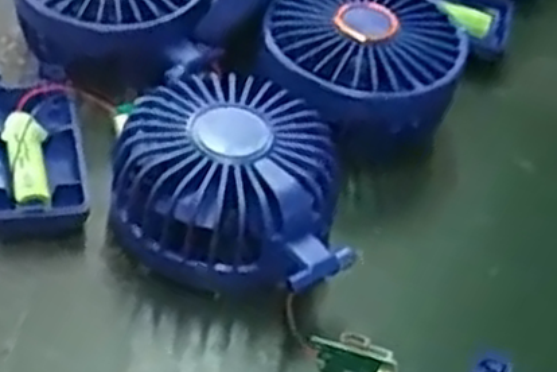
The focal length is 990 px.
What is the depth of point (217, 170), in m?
0.360
